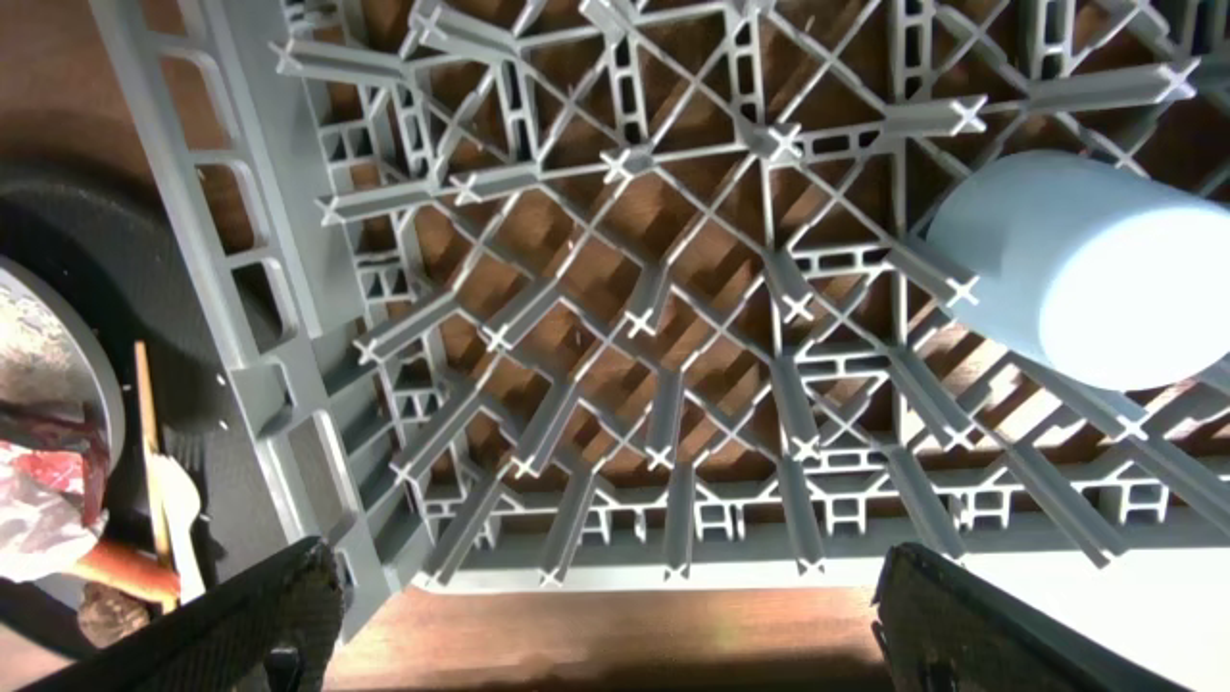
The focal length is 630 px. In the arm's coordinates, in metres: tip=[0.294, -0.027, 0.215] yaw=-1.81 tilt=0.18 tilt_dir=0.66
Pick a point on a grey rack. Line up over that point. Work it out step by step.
Grey rack: pixel (635, 289)
Where the gripper would land: (676, 281)
Offset right in the image ≈ -0.019 m
Offset up in the image ≈ -0.004 m
Image right, in the arm's axes = (cos(yaw), sin(yaw)) = (cos(-1.81), sin(-1.81)) = (-0.237, -0.972)
Image up, in the arm's axes = (-sin(yaw), cos(yaw)) = (0.972, -0.237)
Move = offset right · image right + offset up · image up = -0.019 · (-0.237, -0.972) + (-0.004) · (0.972, -0.237) = (0.001, 0.019) m
New position = tip + move = (0.294, -0.027) + (0.001, 0.019) = (0.295, -0.008) m
Length of the move = √(0.001² + 0.019²) = 0.019 m
Lined up already (within 0.02 m)? 0.019 < 0.02, so yes
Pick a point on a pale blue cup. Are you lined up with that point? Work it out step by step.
Pale blue cup: pixel (1096, 270)
Where the gripper would land: (676, 281)
Offset right in the image ≈ 0.125 m
Offset up in the image ≈ 0.028 m
Image right, in the arm's axes = (cos(yaw), sin(yaw)) = (cos(-1.81), sin(-1.81)) = (-0.237, -0.972)
Image up, in the arm's axes = (-sin(yaw), cos(yaw)) = (0.972, -0.237)
Move = offset right · image right + offset up · image up = 0.125 · (-0.237, -0.972) + 0.028 · (0.972, -0.237) = (-0.002, -0.128) m
New position = tip + move = (0.294, -0.027) + (-0.002, -0.128) = (0.292, -0.155) m
Length of the move = √((-0.002)² + (-0.128)²) = 0.128 m
Lined up (within 0.02 m)? 0.128 ≥ 0.02, so no
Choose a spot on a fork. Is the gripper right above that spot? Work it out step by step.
Fork: pixel (172, 504)
Where the gripper would land: (676, 281)
Offset right in the image ≈ -0.316 m
Offset up in the image ≈ -0.157 m
Image right, in the arm's axes = (cos(yaw), sin(yaw)) = (cos(-1.81), sin(-1.81)) = (-0.237, -0.972)
Image up, in the arm's axes = (-sin(yaw), cos(yaw)) = (0.972, -0.237)
Move = offset right · image right + offset up · image up = -0.316 · (-0.237, -0.972) + (-0.157) · (0.972, -0.237) = (-0.078, 0.344) m
New position = tip + move = (0.294, -0.027) + (-0.078, 0.344) = (0.216, 0.317) m
Length of the move = √((-0.078)² + 0.344²) = 0.353 m
Lined up (within 0.02 m)? 0.353 ≥ 0.02, so no
